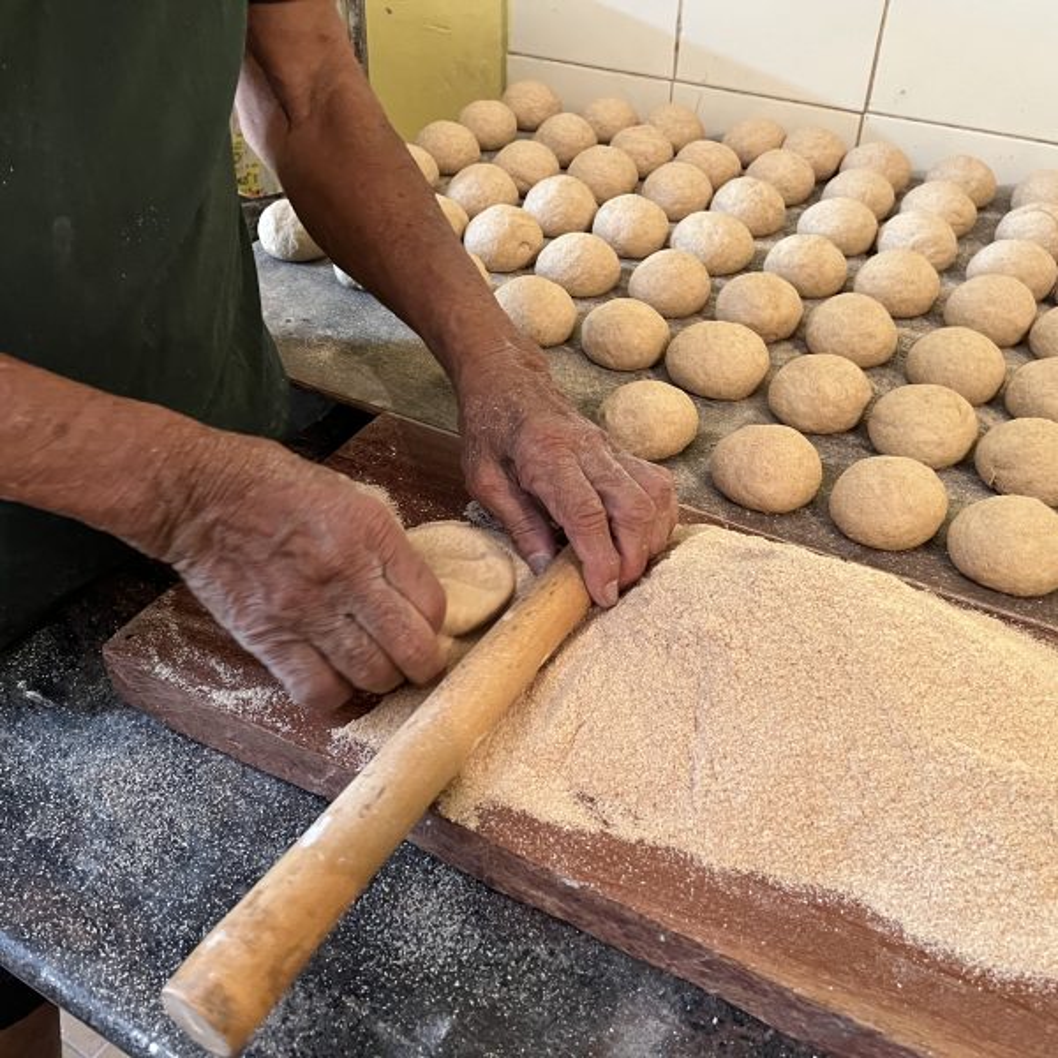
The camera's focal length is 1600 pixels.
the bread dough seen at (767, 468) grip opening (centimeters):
6.7
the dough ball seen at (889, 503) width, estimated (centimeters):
6.7
